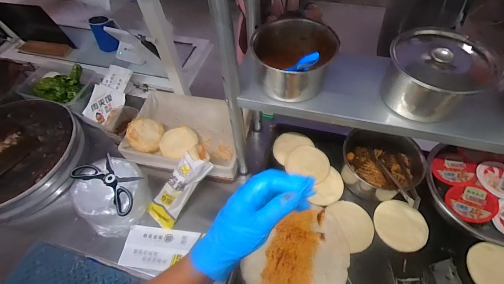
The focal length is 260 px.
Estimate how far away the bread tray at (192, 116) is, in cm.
83.3
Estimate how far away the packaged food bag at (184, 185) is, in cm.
69.1
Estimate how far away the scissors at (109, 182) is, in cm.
66.7
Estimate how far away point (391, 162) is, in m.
0.643
